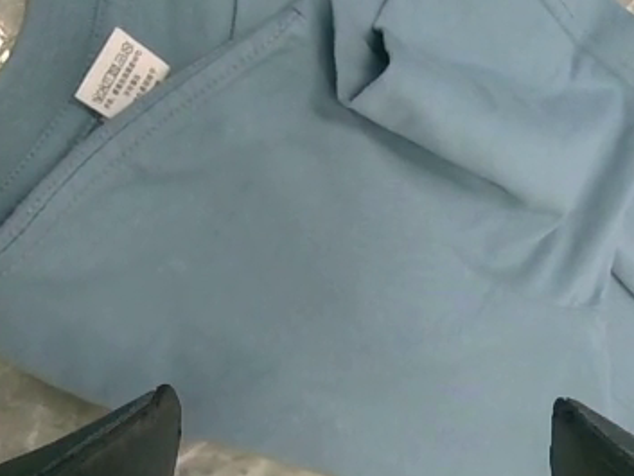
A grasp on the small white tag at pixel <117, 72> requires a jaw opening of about 1.6 centimetres.
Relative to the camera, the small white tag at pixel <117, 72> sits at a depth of 21.5 centimetres.
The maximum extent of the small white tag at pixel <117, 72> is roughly 2.6 centimetres.
